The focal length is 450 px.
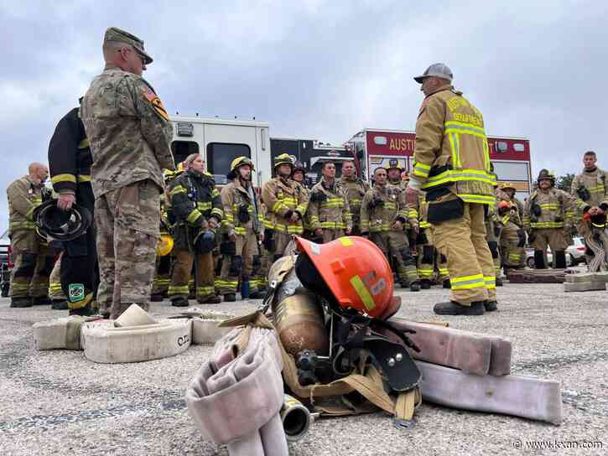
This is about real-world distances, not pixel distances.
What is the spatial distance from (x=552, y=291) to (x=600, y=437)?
17.1 feet

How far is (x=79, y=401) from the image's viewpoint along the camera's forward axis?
5.65 feet

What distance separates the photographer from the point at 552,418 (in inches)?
52.3

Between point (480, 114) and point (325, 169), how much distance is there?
11.7ft

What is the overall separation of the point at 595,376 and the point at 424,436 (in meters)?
0.99

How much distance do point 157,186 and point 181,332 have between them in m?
1.08

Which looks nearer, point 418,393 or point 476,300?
point 418,393

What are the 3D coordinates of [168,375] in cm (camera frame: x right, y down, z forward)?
(-61, 67, 205)

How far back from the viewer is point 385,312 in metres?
1.82

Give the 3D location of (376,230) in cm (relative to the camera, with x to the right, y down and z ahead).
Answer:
(118, 3, 729)

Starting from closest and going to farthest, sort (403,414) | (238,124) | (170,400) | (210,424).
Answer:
(210,424) < (403,414) < (170,400) < (238,124)

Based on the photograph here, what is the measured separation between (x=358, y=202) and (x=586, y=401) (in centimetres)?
670

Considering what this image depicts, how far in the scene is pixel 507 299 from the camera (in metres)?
4.87

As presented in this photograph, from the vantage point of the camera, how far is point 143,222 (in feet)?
9.80

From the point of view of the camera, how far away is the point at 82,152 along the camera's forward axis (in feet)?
12.1

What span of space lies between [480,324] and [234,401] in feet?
8.17

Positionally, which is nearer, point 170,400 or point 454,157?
point 170,400

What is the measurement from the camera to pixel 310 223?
712 centimetres

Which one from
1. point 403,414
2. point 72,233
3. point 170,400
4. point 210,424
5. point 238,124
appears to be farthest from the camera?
point 238,124

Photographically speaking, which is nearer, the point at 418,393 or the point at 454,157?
the point at 418,393

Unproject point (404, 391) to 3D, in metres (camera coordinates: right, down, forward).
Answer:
(0.32, 0.53, 1.44)

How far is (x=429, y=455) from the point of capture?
3.79ft

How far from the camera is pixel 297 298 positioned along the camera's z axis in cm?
190
